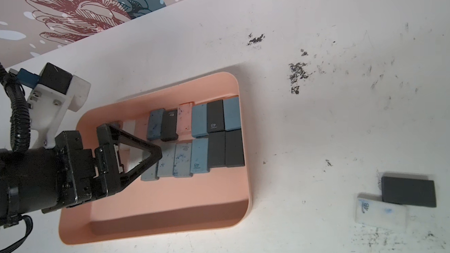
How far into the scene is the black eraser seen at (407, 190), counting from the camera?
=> 23.3cm.
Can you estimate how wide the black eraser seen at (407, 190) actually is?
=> 2.5cm.
